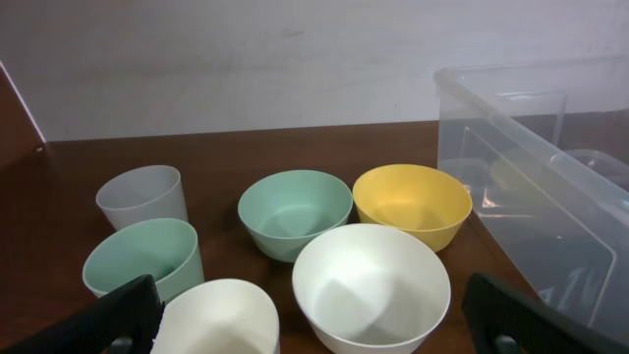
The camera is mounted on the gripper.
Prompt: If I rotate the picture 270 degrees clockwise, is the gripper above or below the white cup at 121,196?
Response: above

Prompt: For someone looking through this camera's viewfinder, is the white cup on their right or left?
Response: left

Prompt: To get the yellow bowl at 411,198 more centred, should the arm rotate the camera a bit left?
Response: no

